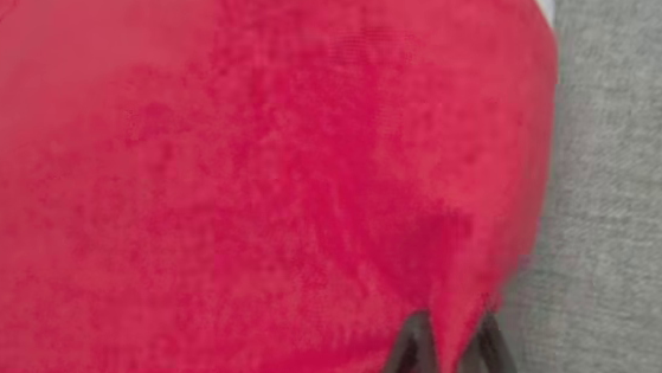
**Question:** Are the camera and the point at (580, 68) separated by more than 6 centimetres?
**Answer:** yes

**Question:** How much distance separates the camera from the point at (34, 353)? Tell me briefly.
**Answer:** Looks like 12.2 centimetres.

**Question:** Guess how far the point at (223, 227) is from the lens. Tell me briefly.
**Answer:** Around 11.9 centimetres.

